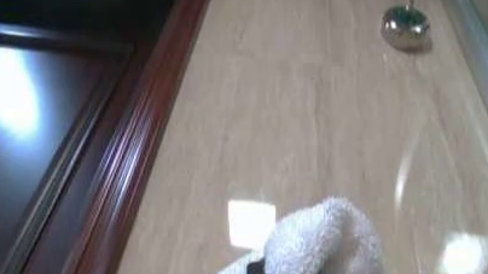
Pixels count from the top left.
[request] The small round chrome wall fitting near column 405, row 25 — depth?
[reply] 72.4 centimeters
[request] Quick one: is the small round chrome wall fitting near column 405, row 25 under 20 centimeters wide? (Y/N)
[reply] Y
